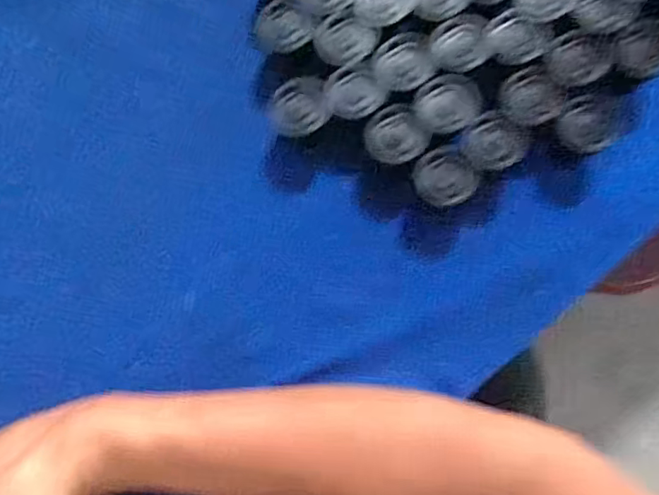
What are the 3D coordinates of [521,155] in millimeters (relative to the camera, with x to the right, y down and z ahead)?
(114, -54, 317)

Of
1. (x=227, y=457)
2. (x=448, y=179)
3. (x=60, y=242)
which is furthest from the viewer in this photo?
(x=60, y=242)

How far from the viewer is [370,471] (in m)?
0.259

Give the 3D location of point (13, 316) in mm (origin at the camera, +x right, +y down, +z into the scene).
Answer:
(-199, 43, 342)

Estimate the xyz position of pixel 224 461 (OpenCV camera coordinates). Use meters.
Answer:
(-0.050, 0.103, 0.259)

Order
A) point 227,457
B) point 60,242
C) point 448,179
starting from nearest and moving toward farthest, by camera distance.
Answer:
point 227,457
point 448,179
point 60,242

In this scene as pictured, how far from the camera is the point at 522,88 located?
328mm

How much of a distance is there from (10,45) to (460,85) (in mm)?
304

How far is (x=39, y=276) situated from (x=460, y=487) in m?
0.282

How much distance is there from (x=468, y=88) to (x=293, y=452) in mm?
231

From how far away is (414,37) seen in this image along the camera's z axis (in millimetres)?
335

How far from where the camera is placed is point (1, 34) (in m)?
0.371

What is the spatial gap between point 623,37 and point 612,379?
787 mm

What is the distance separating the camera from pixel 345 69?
33.4 cm

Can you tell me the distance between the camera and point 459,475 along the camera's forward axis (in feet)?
0.843

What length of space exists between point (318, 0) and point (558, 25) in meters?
0.151

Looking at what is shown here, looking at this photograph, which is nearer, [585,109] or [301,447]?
[301,447]

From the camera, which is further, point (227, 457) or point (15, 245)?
point (15, 245)

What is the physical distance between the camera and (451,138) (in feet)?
1.054

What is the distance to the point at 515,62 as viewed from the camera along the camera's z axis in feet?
1.087

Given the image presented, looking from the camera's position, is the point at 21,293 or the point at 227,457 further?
the point at 21,293

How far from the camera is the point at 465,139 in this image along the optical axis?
32.1cm

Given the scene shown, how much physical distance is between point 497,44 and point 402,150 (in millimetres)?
91
